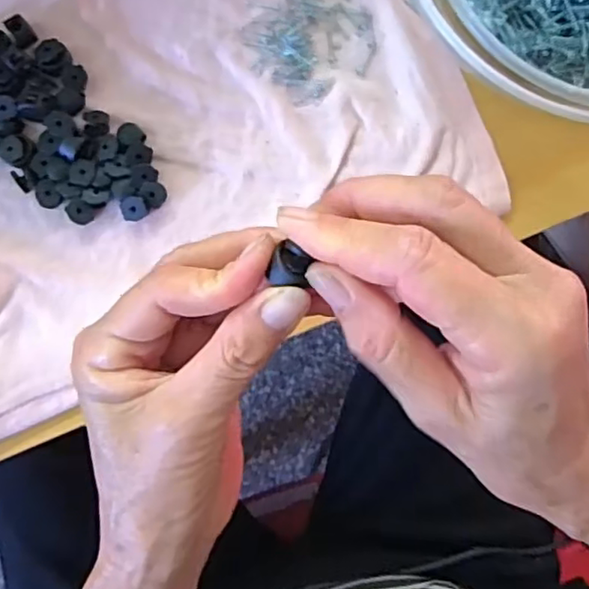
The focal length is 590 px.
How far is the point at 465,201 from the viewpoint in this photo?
0.590 ft

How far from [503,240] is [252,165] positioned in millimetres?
169

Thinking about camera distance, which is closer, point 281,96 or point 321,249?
point 321,249

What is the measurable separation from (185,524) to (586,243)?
0.717 meters

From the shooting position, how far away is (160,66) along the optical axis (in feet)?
1.016

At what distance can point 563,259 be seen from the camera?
84.9 centimetres

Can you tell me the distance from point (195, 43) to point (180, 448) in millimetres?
216

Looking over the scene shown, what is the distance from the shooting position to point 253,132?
315 mm

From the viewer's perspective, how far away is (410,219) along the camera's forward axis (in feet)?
0.606

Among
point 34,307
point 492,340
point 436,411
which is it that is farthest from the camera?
point 34,307

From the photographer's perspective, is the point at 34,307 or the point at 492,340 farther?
the point at 34,307

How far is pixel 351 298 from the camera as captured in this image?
19.2 cm

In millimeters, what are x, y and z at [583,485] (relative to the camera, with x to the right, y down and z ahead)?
(95, 60, 209)

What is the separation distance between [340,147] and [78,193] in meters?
0.140

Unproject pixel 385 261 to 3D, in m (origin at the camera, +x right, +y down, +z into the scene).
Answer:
(0.027, -0.011, 0.178)

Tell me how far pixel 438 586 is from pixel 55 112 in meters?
0.359

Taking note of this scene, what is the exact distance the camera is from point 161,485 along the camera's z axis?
0.216 meters

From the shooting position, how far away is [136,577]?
0.762ft

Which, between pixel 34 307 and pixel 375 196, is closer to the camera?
pixel 375 196

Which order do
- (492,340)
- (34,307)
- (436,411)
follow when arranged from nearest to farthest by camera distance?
1. (492,340)
2. (436,411)
3. (34,307)

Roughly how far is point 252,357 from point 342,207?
0.058 m

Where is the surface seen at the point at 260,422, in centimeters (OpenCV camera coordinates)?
(-4.6, 16.4, 84.5)

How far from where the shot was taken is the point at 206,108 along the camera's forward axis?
31.3 centimetres
